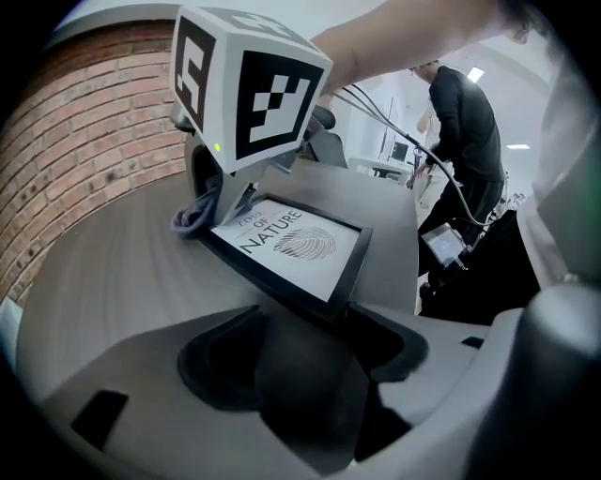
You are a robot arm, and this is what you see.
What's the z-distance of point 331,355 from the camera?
8 cm.
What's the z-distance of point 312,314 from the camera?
10 cm.
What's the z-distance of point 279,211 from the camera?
22 cm.
